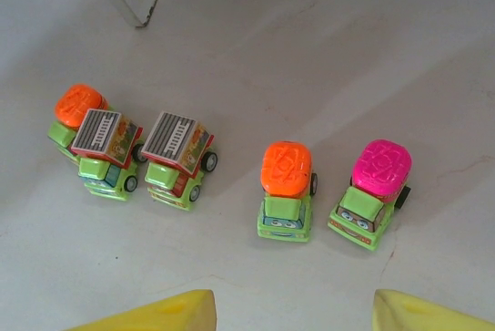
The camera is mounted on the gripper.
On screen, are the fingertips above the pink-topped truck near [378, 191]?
No.
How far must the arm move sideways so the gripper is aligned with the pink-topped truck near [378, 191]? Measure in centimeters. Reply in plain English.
Something like 4.1cm right.
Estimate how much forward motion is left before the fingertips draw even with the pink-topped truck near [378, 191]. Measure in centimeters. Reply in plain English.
8.3cm ahead.
